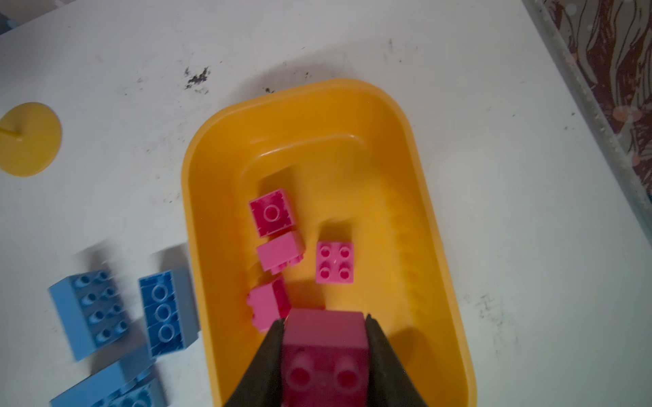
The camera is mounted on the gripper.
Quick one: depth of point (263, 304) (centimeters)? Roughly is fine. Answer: approximately 18 centimeters
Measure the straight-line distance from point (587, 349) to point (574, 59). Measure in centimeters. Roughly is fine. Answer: approximately 29 centimeters
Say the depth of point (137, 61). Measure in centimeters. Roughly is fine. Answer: approximately 24 centimeters
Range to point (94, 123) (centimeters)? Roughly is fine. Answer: approximately 24 centimeters
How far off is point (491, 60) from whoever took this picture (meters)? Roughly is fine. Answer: approximately 0.22 meters
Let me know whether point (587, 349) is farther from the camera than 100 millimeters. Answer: yes
